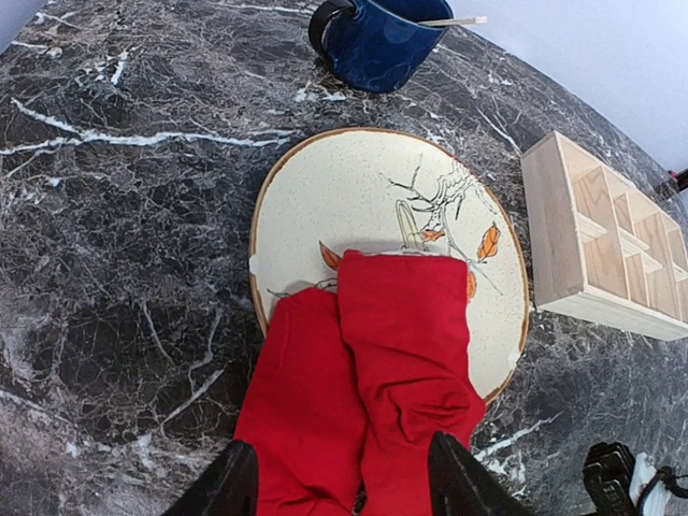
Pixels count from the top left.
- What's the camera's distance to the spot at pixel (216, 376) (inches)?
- 7.4 inches
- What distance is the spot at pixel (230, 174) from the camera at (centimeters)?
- 23.0 centimeters
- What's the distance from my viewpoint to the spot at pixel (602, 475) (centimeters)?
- 13.9 centimeters
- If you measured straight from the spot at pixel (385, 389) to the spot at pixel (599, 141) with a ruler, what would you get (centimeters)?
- 51.7 centimeters
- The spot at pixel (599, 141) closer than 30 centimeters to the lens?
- Nope
